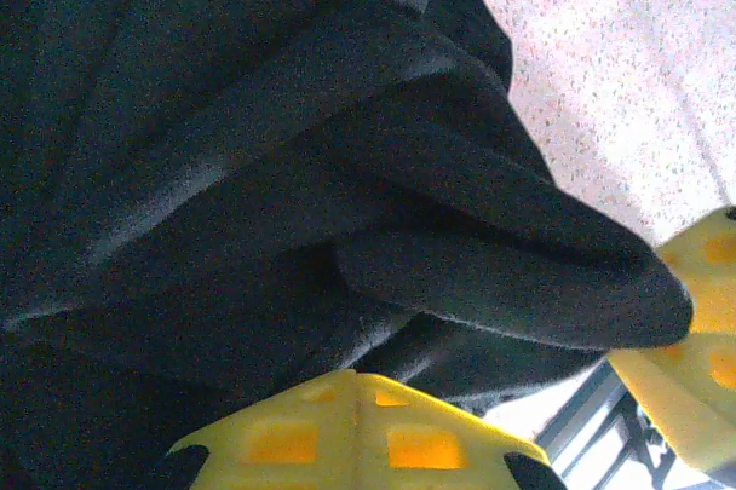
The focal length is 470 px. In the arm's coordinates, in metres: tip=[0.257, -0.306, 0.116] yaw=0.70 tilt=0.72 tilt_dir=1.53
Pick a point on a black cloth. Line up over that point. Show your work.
Black cloth: pixel (256, 173)
Going straight down, the gripper lands at: (318, 379)
Error right in the picture ≈ -0.017 m
Error up in the picture ≈ 0.045 m
Picture right, in the arm's axes = (cos(yaw), sin(yaw)) = (cos(0.70), sin(0.70)) = (0.765, 0.644)
Picture up, in the arm's axes = (-sin(yaw), cos(yaw)) = (-0.644, 0.765)
Move = error right × picture right + error up × picture up = -0.017 × (0.765, 0.644) + 0.045 × (-0.644, 0.765) = (-0.042, 0.023) m
New position = tip + move = (0.257, -0.306) + (-0.042, 0.023) = (0.215, -0.283) m
Length of the move = √((-0.042)² + 0.023²) = 0.048 m
Lined up before the move (within 0.02 m)? 0.048 ≥ 0.02, so no
